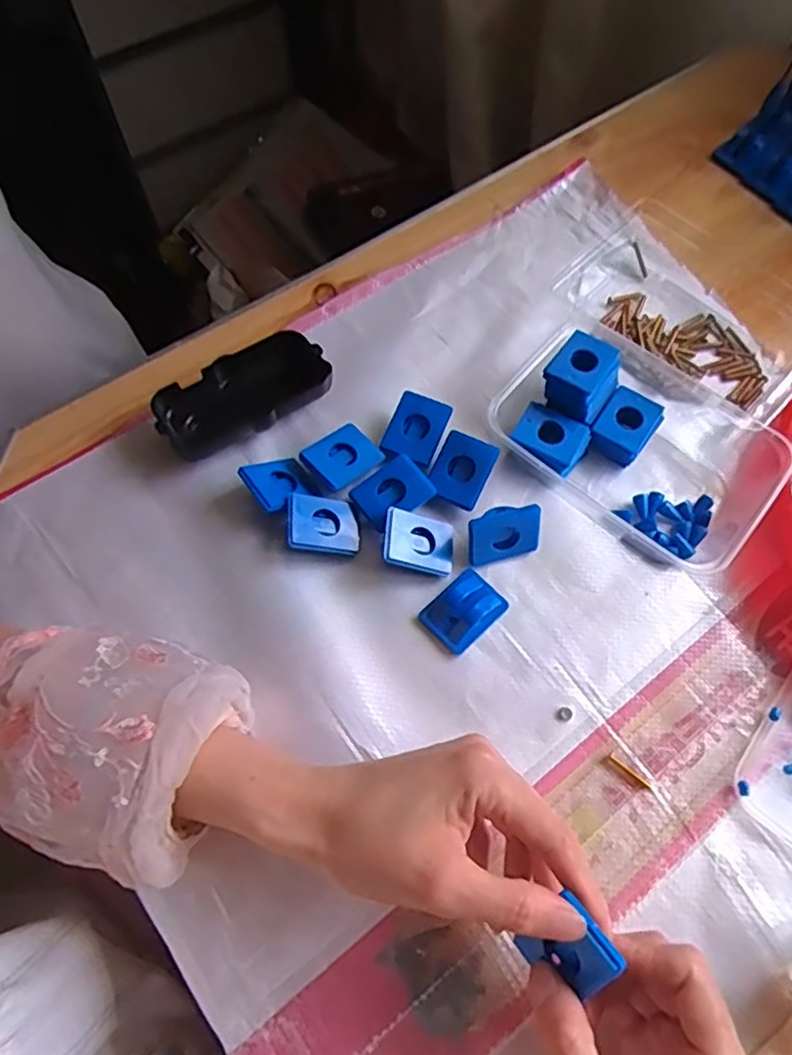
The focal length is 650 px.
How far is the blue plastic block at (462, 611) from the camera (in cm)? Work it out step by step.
Opposite edges: (433, 638), (489, 584)
Physical span: about 4.5 cm
Span in pixels = sqrt((489 - 433)^2 + (638 - 584)^2) = 78 px
Depth = focal length * physical span / span in pixels = 650 * 4.5 / 78 = 37.5 cm
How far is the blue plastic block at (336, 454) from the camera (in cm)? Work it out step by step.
Opposite edges: (314, 478), (370, 439)
Physical span: about 4.2 cm
Span in pixels = sqrt((370 - 314)^2 + (478 - 439)^2) = 68 px
Depth = focal length * physical span / span in pixels = 650 * 4.2 / 68 = 40.1 cm
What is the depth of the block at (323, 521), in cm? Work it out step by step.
Opposite edges: (286, 524), (358, 524)
Physical span: about 4.3 cm
Span in pixels = 358 - 286 = 72 px
Depth = focal length * physical span / span in pixels = 650 * 4.3 / 72 = 38.8 cm
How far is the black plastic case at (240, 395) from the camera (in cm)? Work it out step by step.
Opposite edges: (158, 432), (322, 349)
Physical span: about 11.7 cm
Span in pixels = sqrt((322 - 158)^2 + (432 - 349)^2) = 184 px
Depth = focal length * physical span / span in pixels = 650 * 11.7 / 184 = 41.3 cm
